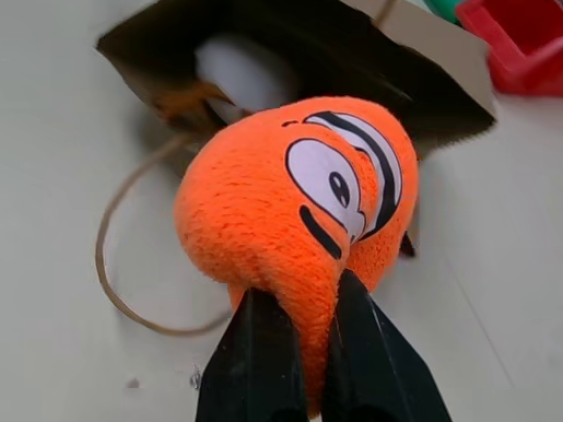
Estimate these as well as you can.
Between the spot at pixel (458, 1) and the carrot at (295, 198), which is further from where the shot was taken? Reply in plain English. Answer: Between the carrot at (295, 198) and the spot at pixel (458, 1), the greater distance from the camera belongs to the spot at pixel (458, 1).
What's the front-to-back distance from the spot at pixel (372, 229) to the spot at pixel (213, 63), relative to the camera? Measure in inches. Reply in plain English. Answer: The spot at pixel (213, 63) is more remote from the camera than the spot at pixel (372, 229) by 5.3 in.
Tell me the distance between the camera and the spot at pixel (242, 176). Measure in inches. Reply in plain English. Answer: In this image, the depth of the spot at pixel (242, 176) is roughly 3.2 in.
